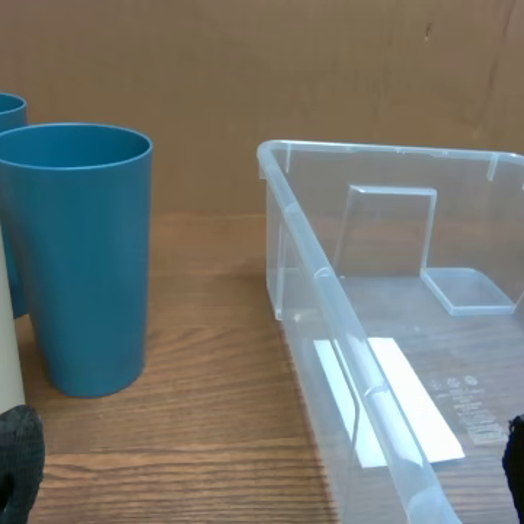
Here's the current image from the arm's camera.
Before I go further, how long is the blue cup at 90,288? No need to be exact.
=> About 18 centimetres.
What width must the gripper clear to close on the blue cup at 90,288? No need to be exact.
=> About 8 centimetres.
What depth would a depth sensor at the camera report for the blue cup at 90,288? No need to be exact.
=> About 28 centimetres.
